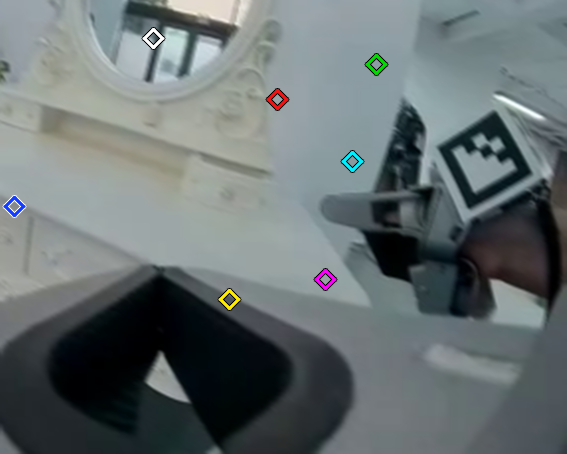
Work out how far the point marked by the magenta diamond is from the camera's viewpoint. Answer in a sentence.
The depth of the point marked by the magenta diamond is 491 mm.

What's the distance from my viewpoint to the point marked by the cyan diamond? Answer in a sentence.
The camera sees the point marked by the cyan diamond at a depth of 817 mm.

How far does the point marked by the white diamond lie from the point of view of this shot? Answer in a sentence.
The image puts the point marked by the white diamond at a depth of 587 mm.

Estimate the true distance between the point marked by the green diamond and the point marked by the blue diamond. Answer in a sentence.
Measured point to point, the point marked by the green diamond and the point marked by the blue diamond are 847 mm apart.

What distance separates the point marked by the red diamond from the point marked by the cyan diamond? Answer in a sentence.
The segment joining the point marked by the red diamond and the point marked by the cyan diamond has a length of 256 mm.

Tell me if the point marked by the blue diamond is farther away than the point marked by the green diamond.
No

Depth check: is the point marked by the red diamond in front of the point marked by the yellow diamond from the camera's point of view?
No

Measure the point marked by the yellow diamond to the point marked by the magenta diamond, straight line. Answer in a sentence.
From the point marked by the yellow diamond to the point marked by the magenta diamond it is 406 mm.

